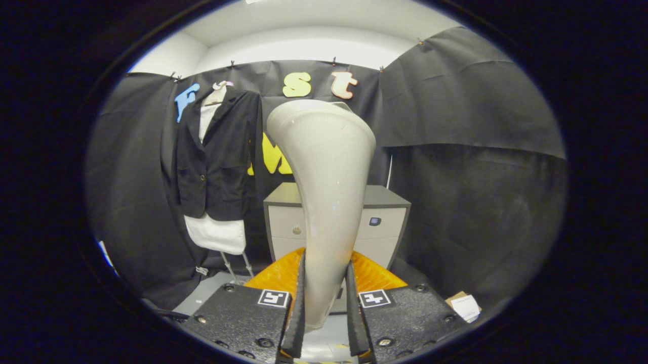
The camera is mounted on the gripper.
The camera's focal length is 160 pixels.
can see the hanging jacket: yes
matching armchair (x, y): no matching armchair visible
